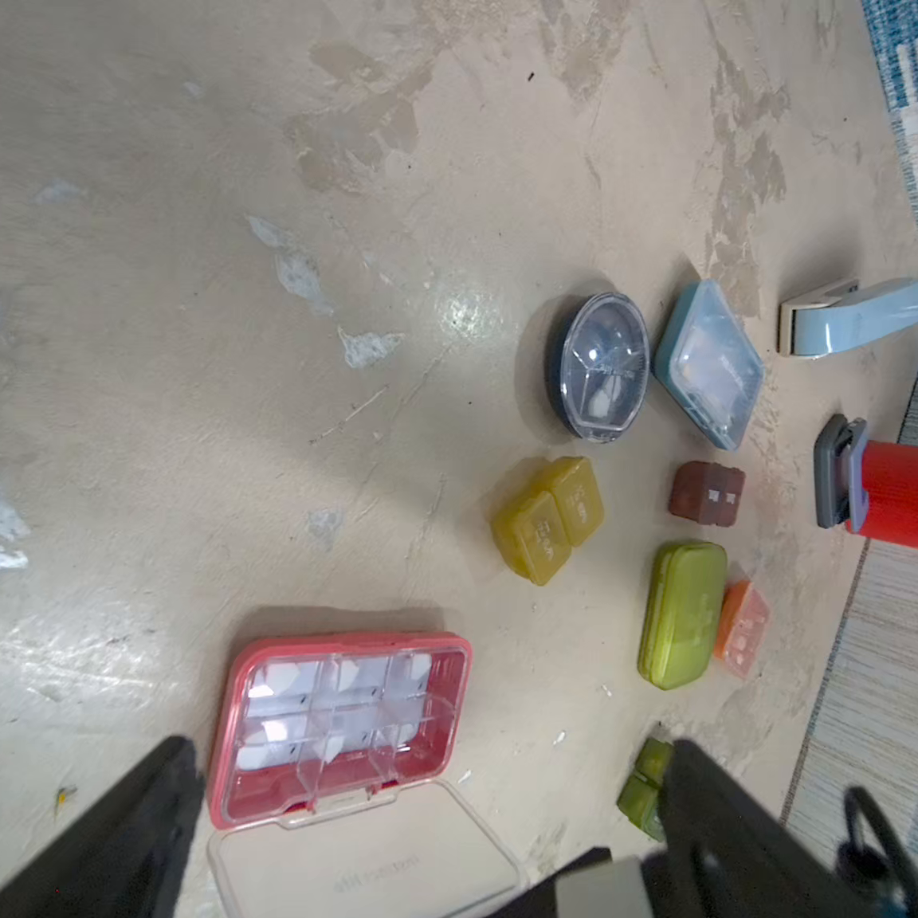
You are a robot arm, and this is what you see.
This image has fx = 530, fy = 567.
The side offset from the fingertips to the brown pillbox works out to 18 centimeters to the right.
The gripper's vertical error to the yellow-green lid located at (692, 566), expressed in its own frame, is 14 centimeters down.
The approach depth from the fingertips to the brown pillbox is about 25 centimeters.
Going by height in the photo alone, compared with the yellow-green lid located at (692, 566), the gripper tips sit lower.
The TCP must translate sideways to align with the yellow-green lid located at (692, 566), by 18 centimeters to the right.
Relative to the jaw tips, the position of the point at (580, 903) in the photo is lower.
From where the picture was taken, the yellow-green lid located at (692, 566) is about 37 centimeters away.
